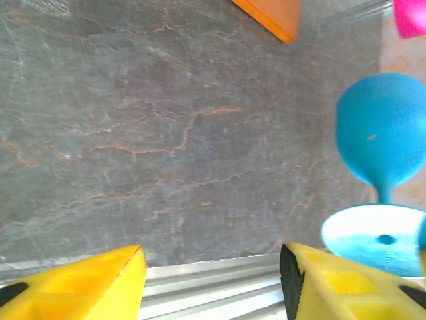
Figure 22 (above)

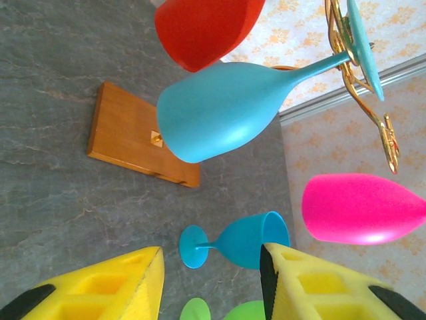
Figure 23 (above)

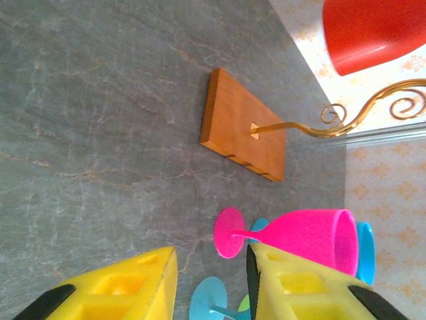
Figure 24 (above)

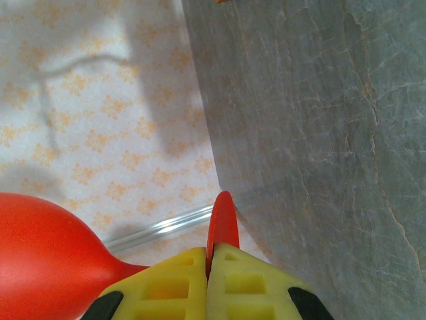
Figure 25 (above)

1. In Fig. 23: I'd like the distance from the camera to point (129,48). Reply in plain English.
The depth is 48.3cm.
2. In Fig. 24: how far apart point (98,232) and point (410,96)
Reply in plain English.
approx 87.8cm
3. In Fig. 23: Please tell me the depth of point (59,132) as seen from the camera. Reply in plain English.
34.6cm.
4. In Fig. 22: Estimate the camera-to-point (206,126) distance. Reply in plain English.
Point (206,126) sits about 30.1cm away.
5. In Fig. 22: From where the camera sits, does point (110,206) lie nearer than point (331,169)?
yes
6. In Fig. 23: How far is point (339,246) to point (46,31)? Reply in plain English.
My estimate is 86.5cm.
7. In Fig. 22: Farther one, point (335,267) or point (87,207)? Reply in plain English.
Probably point (87,207).
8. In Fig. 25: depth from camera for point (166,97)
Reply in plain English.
Depth: 66.1cm.
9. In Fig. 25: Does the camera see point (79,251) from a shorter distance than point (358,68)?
yes
